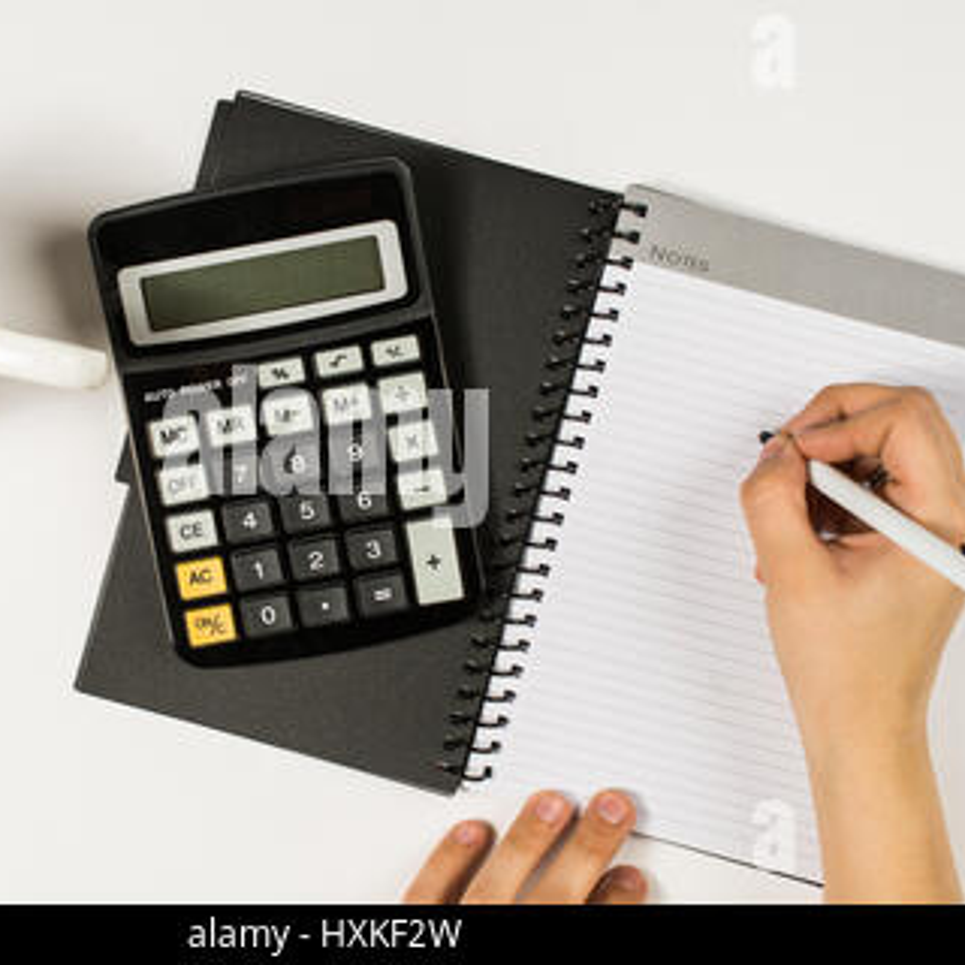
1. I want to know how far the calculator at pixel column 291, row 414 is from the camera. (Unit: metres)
The depth is 0.537 metres.
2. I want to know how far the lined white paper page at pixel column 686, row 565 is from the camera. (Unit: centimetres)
Estimated at 55.7 centimetres.
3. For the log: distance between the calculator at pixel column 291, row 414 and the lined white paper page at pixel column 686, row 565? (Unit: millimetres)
roughly 144 millimetres
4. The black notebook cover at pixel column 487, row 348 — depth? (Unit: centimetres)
The camera is 55.3 centimetres from the black notebook cover at pixel column 487, row 348.
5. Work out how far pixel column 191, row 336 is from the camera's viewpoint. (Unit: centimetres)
It's roughly 53.5 centimetres from the lens.
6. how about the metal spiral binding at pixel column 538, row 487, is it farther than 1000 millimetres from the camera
No.
